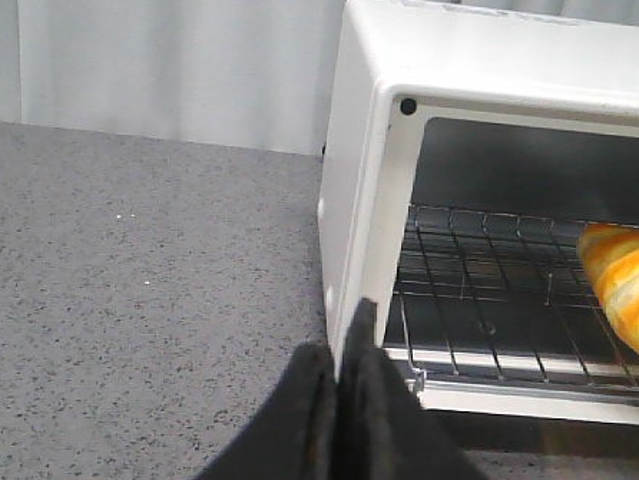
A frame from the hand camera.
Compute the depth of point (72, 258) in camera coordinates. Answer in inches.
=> About 20.7 in.
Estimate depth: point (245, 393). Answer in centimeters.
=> About 41.8 cm.
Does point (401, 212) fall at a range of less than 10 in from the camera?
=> No.
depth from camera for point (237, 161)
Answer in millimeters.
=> About 716 mm.
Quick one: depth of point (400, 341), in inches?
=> About 16.3 in.
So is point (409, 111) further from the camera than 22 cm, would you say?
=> Yes.
